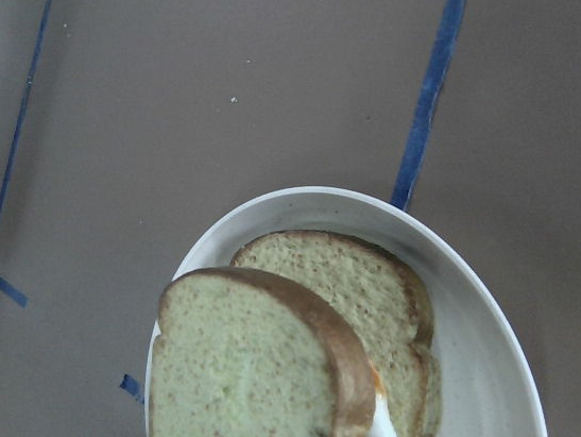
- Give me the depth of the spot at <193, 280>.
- about 0.172m
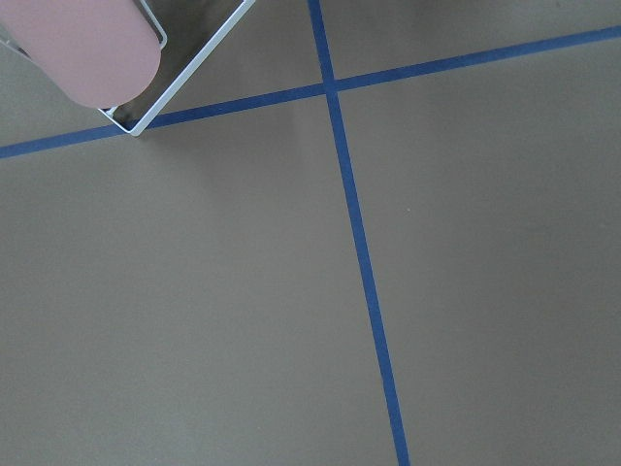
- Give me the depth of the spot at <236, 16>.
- about 0.376m
